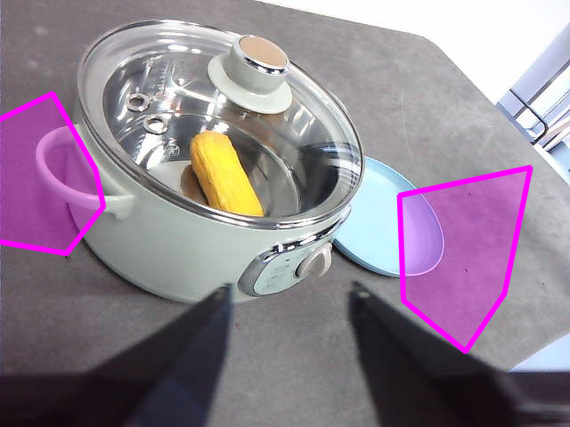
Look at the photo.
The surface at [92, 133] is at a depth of 10.4 inches.
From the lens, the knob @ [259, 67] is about 11.4 inches away.
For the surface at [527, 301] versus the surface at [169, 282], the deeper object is the surface at [527, 301].
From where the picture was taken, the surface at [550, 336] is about 21.2 inches away.
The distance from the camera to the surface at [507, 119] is 38.3 inches.
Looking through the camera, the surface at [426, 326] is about 18.2 inches away.
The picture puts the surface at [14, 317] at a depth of 11.8 inches.
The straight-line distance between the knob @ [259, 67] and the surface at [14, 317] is 10.2 inches.
